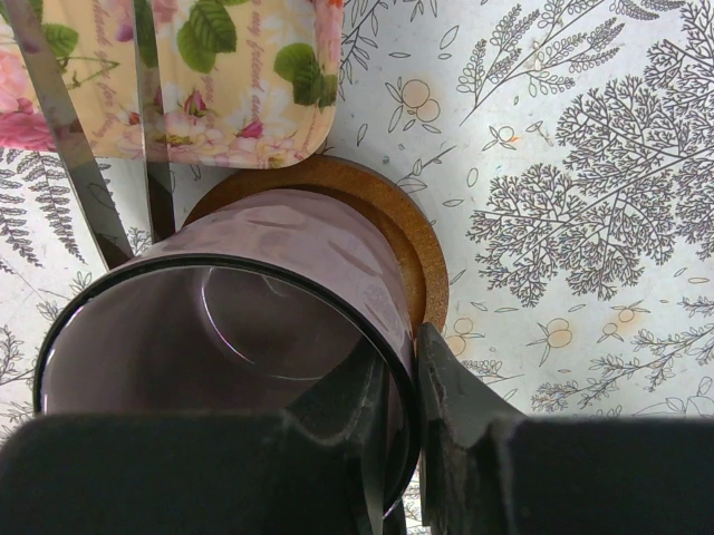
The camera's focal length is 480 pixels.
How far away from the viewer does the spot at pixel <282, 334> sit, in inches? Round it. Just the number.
7
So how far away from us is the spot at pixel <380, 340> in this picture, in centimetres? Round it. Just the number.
11
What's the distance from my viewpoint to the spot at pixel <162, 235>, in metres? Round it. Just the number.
0.19
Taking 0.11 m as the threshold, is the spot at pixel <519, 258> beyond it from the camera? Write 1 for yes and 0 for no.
1
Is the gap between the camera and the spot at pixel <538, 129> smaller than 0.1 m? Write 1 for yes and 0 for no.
0
